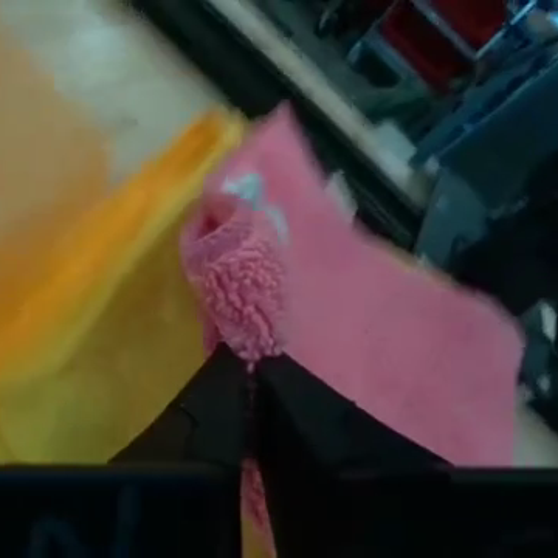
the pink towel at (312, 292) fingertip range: 0.086 m.
